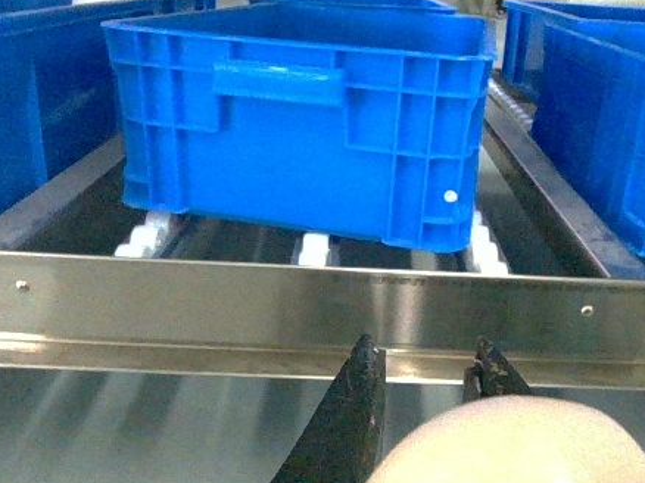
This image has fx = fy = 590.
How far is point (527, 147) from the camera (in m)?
0.72
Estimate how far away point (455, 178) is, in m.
0.46
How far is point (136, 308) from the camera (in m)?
0.42
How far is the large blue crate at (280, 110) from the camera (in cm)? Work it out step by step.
Actual size ≈ 29.1 cm
Edge pixels: (120, 89), (479, 137)
Size in the image = √((479 - 120)² + (137 - 89)²) = 362 px
Depth = focal length × actual size / size in the image = 590 × 29.1 / 362 = 47.4 cm
